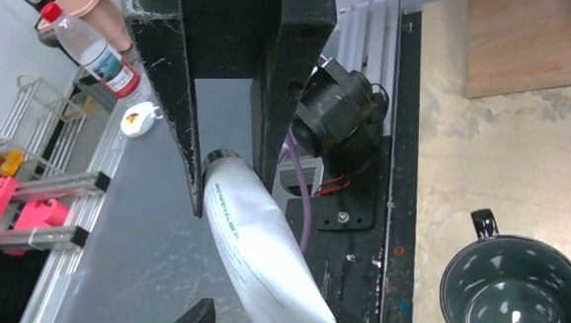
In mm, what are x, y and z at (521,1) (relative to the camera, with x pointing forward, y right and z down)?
(555, 295, -199)

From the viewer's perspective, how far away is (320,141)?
1.450ft

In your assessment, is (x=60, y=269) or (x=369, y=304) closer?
(x=369, y=304)

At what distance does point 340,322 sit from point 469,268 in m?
0.251

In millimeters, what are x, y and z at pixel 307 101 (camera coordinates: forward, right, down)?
(432, 22, -59)

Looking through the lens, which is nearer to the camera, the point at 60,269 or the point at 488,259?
the point at 488,259

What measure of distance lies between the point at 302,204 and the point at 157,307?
0.238 m

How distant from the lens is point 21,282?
2.813 ft

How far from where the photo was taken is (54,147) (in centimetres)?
254.4

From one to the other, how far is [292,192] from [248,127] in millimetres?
156

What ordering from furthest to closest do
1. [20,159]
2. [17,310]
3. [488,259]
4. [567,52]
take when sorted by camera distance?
[20,159]
[17,310]
[567,52]
[488,259]

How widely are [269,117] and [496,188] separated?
33.8 cm

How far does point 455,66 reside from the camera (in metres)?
0.561

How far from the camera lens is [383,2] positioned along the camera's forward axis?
0.694m

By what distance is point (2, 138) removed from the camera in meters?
2.271

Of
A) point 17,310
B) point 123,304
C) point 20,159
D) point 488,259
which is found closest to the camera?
point 488,259

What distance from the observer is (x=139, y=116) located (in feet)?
2.599

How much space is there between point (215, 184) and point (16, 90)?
2.716m

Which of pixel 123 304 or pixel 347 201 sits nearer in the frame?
pixel 347 201

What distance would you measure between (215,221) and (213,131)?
526 millimetres

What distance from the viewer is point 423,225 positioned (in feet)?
1.514

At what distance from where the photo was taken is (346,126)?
44.1cm

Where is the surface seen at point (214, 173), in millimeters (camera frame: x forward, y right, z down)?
(219, -36, 6)
